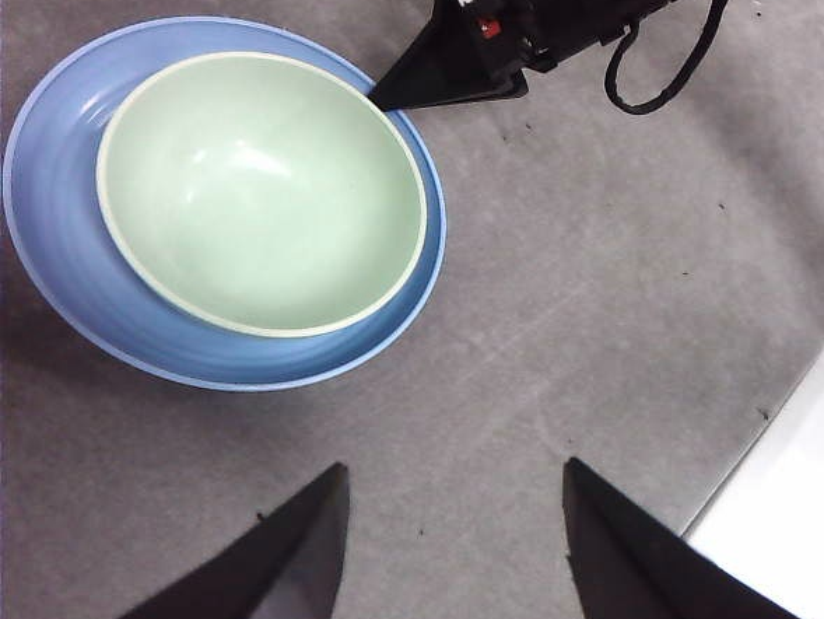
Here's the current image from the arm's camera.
Operator: Scanning the photo from its right edge to its left, does the centre come after or before the green bowl at (262,199)?
Robot: before
Operator: Bucketing x into two bins where bin 0 is the left half, which does the part of the green bowl at (262,199) fall in, column 0 or column 1?
Robot: column 0
